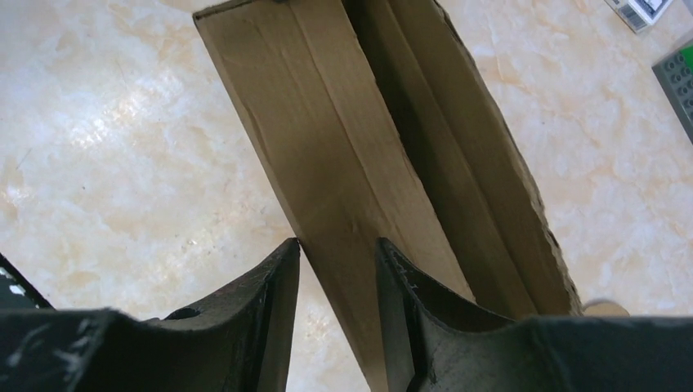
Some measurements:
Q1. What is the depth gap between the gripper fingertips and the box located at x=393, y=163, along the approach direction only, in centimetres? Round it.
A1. 3 cm more.

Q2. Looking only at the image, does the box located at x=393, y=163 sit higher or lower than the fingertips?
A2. The box located at x=393, y=163 is higher in the image.

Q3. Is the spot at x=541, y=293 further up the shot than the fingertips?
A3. No.

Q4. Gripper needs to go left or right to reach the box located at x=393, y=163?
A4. It's right for the box located at x=393, y=163.

